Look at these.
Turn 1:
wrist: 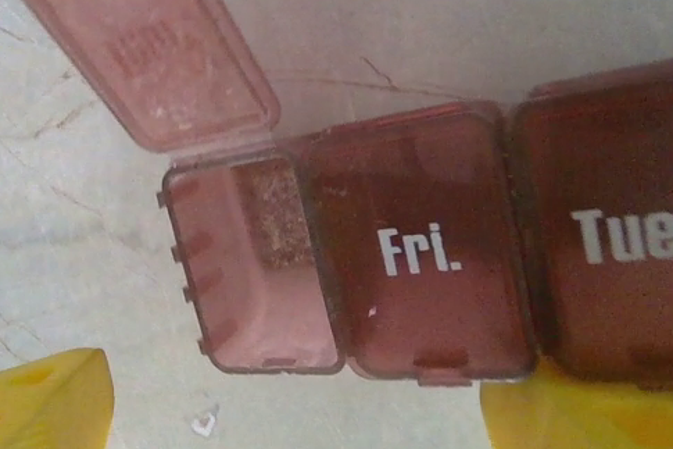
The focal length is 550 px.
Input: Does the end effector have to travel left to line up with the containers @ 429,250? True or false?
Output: False.
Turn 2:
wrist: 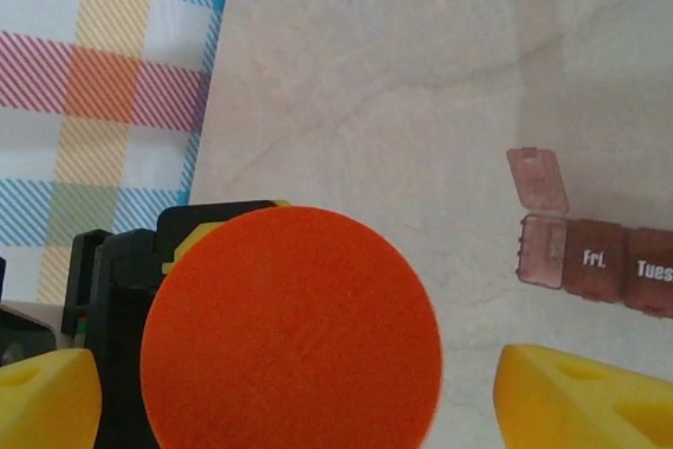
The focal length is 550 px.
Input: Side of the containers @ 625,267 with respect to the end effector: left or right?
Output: right
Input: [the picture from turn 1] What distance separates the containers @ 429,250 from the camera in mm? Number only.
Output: 75
